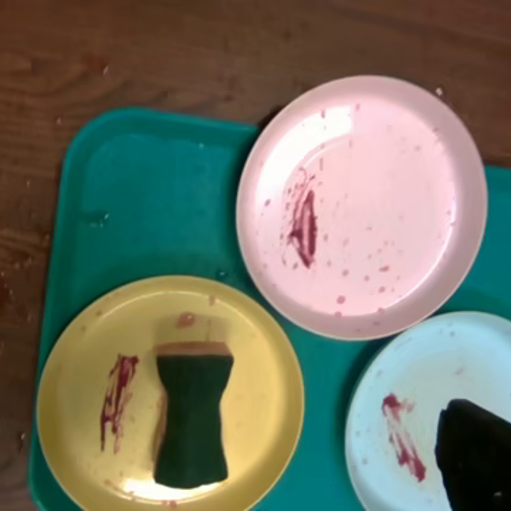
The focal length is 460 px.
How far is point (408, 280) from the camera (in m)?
0.353
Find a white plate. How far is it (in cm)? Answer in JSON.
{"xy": [466, 355], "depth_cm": 36.9}
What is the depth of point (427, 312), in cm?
34.1
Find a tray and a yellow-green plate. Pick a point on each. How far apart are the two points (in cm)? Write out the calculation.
Tray: at (145, 219), depth ≈ 33.1 cm
Yellow-green plate: at (138, 318), depth ≈ 33.1 cm
Difference across the image ≈ 7.1 cm
Depth difference = 33.1 - 33.1 = 0.0 cm
Distance = √(difference across the image² + depth difference²) = √(7.1² + 0.0²) = 7.1 cm
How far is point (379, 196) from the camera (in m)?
0.342
